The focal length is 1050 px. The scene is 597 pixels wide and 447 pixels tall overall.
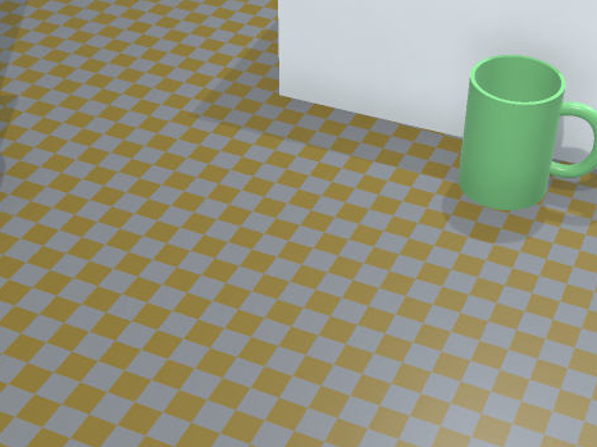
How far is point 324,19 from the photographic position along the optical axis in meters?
0.826

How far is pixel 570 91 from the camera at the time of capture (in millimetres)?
776

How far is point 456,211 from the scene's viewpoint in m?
0.765

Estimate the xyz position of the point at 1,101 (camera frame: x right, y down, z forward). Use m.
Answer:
(-0.245, -0.101, 0.880)

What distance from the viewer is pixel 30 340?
66.8 cm

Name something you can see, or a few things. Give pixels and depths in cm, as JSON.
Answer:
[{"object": "mug", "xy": [519, 132], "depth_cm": 72.3}]

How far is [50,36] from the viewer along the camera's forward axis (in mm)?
965

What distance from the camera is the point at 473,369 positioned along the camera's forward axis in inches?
25.41

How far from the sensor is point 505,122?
0.720 meters

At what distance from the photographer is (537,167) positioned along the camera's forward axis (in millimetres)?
747
